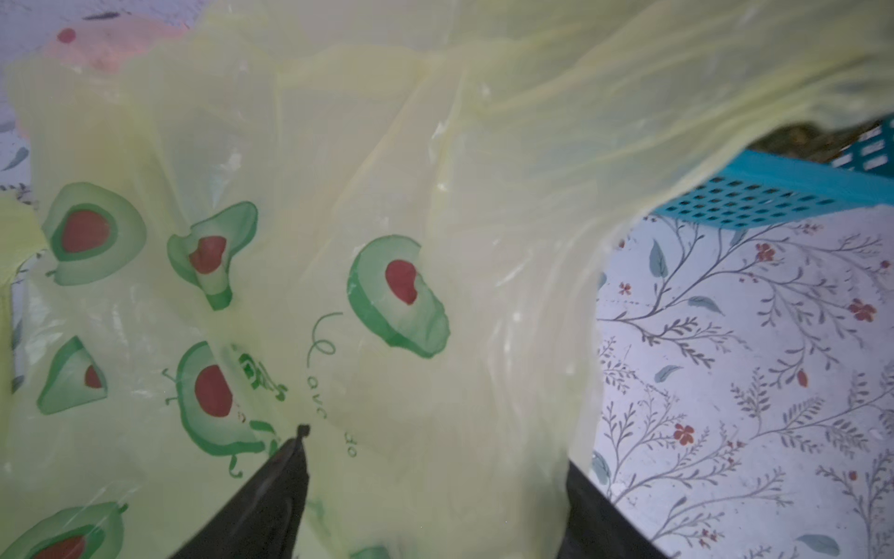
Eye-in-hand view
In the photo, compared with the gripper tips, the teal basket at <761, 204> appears higher.
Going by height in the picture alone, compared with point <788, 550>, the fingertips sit higher.
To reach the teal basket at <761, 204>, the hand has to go right.
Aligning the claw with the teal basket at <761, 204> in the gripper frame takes 22.3 cm right and 3.5 cm up.
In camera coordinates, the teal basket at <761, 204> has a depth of 20.6 cm.
